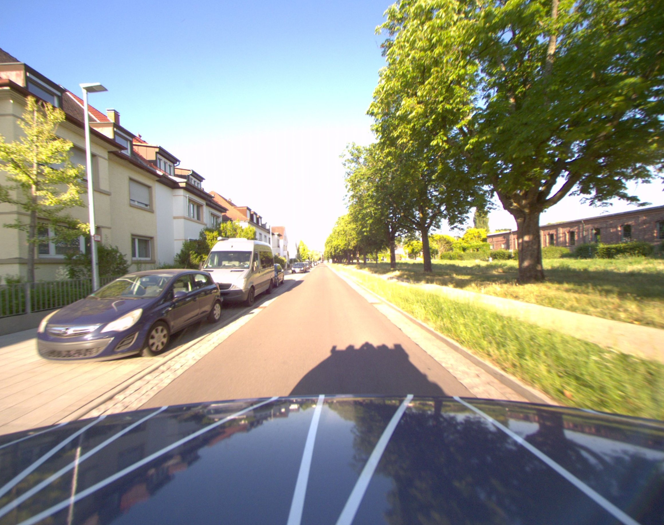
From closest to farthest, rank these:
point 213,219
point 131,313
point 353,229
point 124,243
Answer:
point 131,313
point 124,243
point 213,219
point 353,229

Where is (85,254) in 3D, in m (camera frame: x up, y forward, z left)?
(0.27, 9.07, 8.93)

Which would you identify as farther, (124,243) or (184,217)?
(184,217)

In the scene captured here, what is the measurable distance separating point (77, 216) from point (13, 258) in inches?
105

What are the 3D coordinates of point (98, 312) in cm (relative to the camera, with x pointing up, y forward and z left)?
(-84, 423, 395)

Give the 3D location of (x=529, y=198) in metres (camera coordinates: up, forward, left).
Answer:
(2.40, 10.15, -7.38)

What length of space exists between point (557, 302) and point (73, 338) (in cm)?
1026

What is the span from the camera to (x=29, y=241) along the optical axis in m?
6.96

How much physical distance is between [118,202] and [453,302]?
51.3ft

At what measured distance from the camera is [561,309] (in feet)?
22.0

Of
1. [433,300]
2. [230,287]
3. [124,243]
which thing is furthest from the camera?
[124,243]

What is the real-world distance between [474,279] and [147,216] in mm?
18292

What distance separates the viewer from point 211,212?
23.4 metres

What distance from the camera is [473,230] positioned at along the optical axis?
76.9 metres

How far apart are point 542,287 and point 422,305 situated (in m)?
4.44

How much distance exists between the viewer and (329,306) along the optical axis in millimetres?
9644

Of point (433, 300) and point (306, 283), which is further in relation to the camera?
point (306, 283)

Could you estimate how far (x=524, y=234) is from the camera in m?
10.4

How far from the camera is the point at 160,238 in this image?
633 inches

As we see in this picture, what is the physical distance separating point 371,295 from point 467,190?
7565mm

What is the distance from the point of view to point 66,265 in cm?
853

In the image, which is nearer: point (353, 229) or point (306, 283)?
point (306, 283)

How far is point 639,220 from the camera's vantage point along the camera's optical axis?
39.5 m
